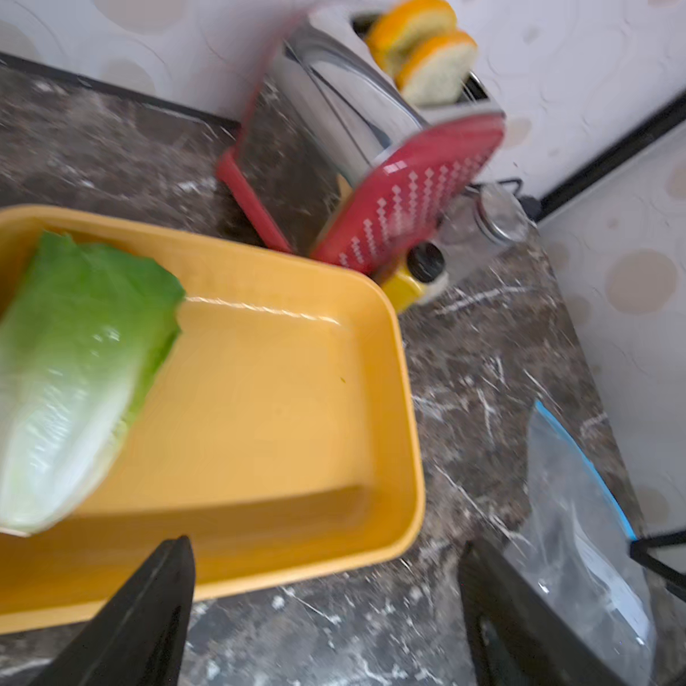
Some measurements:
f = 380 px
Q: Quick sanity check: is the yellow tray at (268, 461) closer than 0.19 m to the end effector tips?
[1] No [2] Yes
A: 1
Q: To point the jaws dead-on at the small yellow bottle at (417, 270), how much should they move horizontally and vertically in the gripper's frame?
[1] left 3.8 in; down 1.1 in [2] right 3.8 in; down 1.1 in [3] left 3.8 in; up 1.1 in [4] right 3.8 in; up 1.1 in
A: 2
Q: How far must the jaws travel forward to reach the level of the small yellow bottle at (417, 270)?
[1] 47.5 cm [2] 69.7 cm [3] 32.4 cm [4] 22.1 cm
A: 3
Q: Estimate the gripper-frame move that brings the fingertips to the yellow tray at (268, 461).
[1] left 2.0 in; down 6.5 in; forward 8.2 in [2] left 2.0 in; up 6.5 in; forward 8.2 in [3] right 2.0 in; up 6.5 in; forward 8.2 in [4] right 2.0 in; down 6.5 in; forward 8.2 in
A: 1
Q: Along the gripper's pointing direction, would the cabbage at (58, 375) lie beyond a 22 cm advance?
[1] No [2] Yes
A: 1
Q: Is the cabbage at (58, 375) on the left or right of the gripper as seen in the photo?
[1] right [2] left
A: 2
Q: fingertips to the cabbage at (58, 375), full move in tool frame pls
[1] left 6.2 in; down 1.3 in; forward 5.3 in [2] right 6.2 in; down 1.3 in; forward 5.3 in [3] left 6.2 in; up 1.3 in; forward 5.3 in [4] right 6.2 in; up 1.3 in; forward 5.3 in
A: 1
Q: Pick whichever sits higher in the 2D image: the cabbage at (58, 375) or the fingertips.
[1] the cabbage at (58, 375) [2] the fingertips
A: 1
